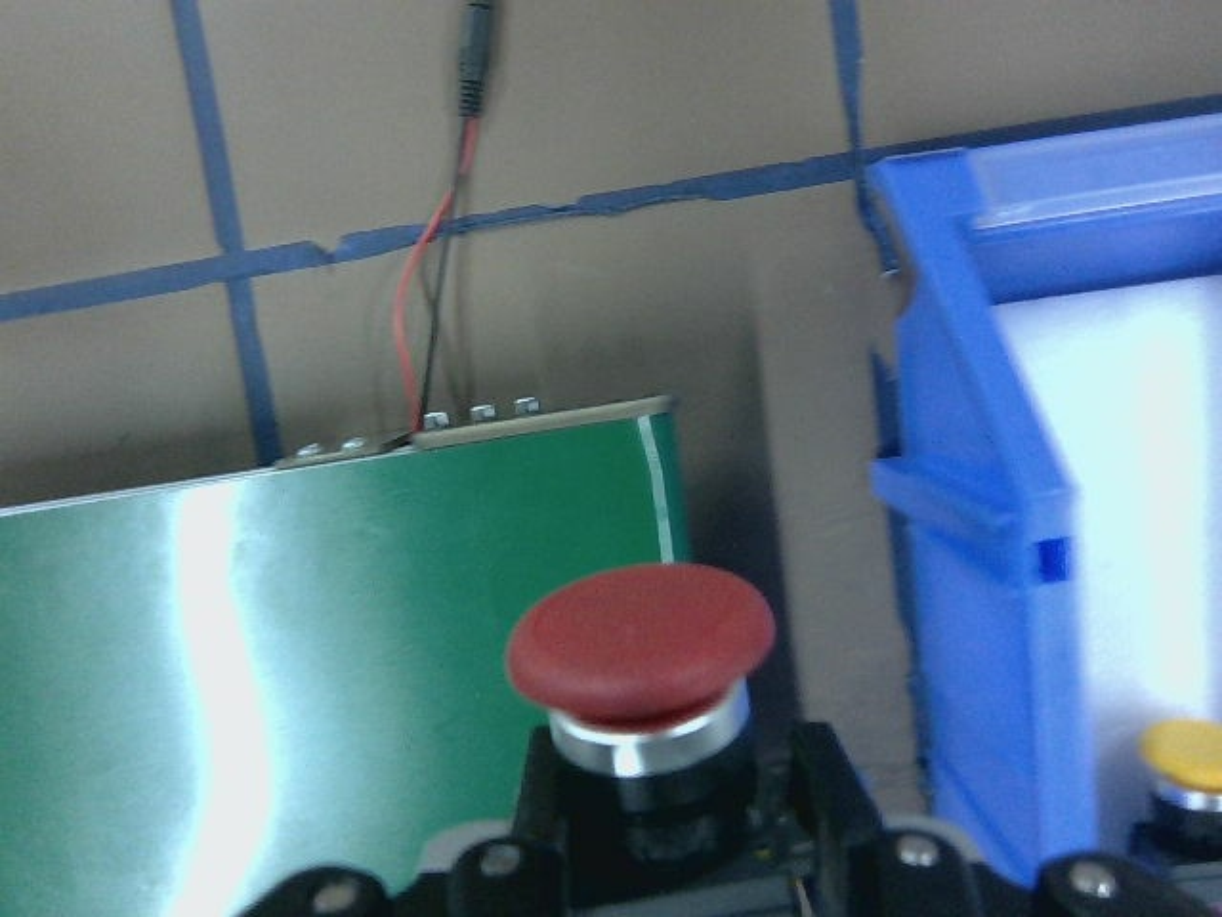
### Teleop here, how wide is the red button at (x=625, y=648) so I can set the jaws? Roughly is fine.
4 cm

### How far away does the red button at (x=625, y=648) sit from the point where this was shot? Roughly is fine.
13 cm

